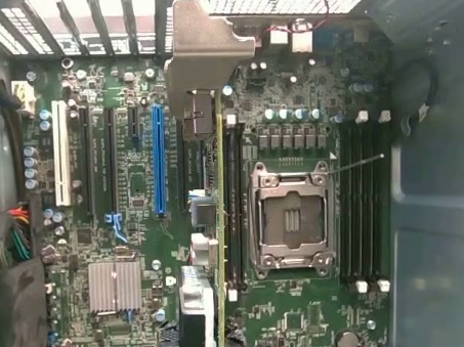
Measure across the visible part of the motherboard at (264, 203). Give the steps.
True size ≈ 30.3 cm
Edge pixels: (43, 213), (387, 198)
Apparent size = √((387 - 43)² + (213 - 198)²) = 344 px
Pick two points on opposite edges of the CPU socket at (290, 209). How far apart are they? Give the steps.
True size ≈ 8.4 cm
Edge pixels: (290, 172), (292, 268)
Apparent size = √((292 - 290)² + (268 - 172)²) = 96 px
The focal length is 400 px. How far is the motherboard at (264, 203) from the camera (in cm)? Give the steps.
Distance = focal length × true size / apparent size = 400 × 30.3 / 344 = 35.2 cm
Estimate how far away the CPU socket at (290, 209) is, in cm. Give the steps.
Distance = focal length × true size / apparent size = 400 × 8.4 / 96 = 35.0 cm
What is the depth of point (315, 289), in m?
0.36
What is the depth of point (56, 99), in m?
0.34
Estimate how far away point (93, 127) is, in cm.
34.4
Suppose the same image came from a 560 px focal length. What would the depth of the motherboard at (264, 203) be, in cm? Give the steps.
Distance = focal length × true size / apparent size = 560 × 30.3 / 344 = 49.3 cm
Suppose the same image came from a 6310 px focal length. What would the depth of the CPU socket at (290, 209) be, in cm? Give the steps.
Distance = focal length × true size / apparent size = 6310 × 8.4 / 96 = 552.1 cm
